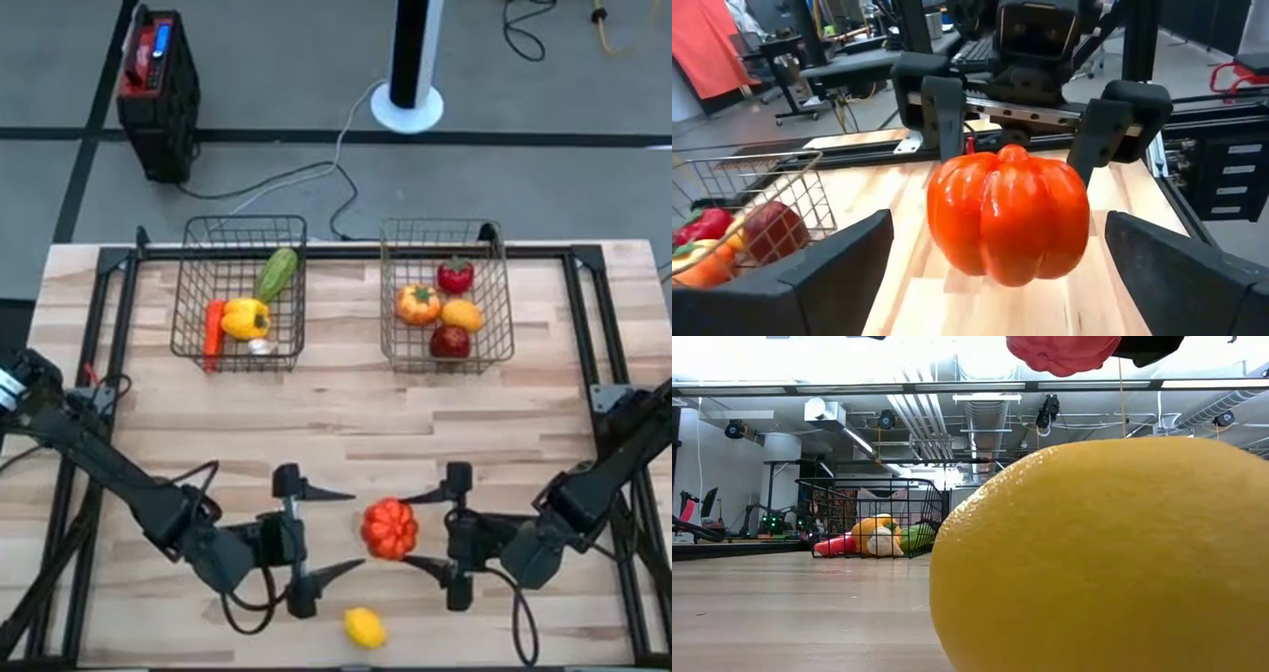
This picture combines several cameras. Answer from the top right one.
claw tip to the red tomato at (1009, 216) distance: 1.1 cm
